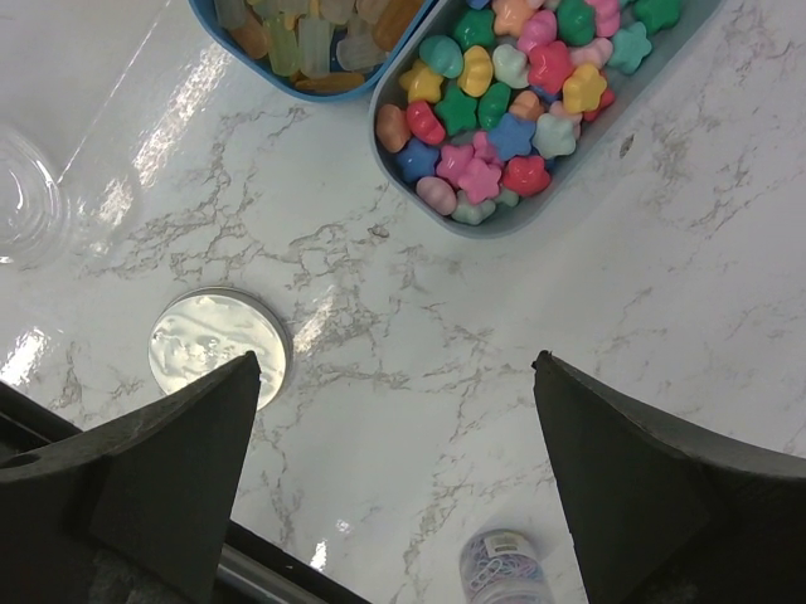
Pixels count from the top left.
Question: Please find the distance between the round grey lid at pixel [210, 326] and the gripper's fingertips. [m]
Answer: 0.183

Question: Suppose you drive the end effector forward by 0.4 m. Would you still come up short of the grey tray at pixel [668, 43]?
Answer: No

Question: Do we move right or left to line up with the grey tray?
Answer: right

